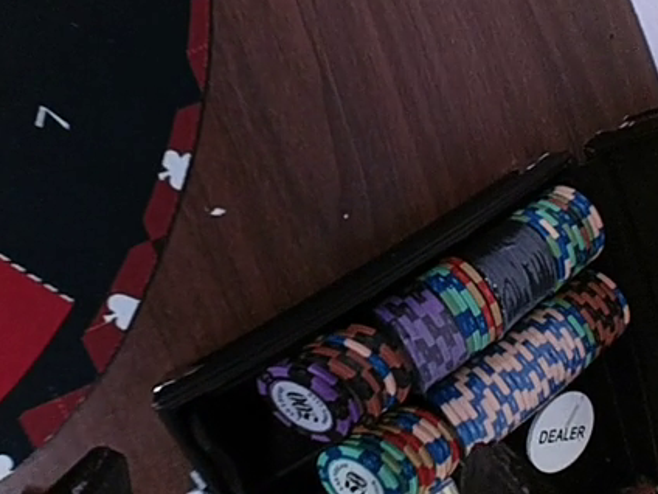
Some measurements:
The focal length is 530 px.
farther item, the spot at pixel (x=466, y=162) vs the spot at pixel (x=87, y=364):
the spot at pixel (x=466, y=162)
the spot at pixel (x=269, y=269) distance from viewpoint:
0.21m
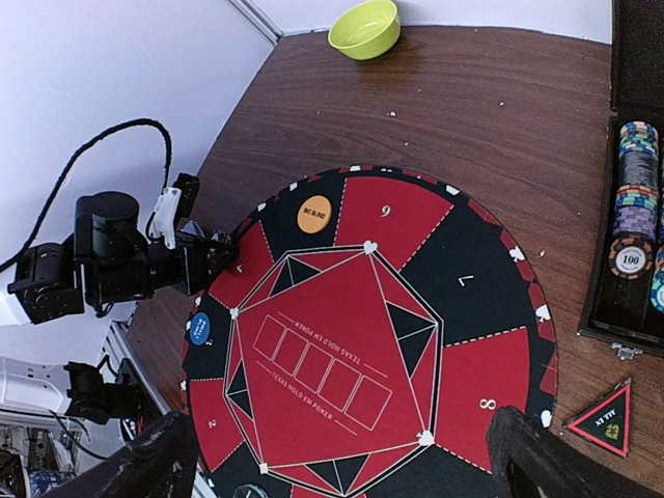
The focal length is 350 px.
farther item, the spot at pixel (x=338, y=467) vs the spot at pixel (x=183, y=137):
the spot at pixel (x=183, y=137)
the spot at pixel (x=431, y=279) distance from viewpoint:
0.33m
